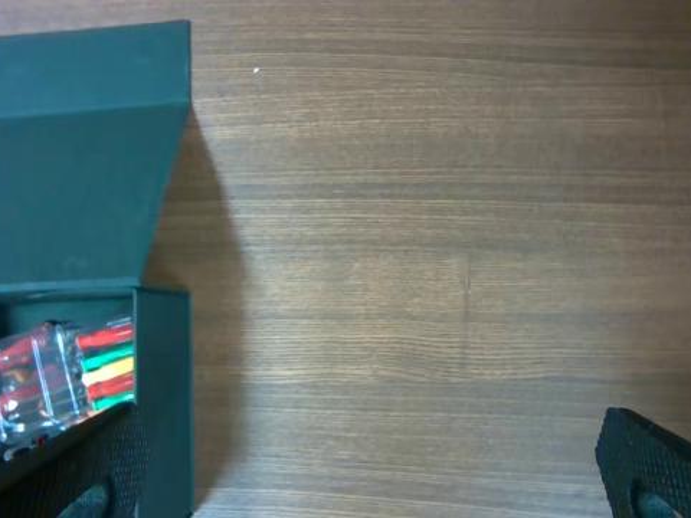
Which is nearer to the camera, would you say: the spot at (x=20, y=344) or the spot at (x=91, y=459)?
Closer: the spot at (x=91, y=459)
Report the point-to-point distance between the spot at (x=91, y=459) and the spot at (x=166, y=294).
About 29.6 cm apart.
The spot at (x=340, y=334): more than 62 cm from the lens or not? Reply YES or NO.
NO
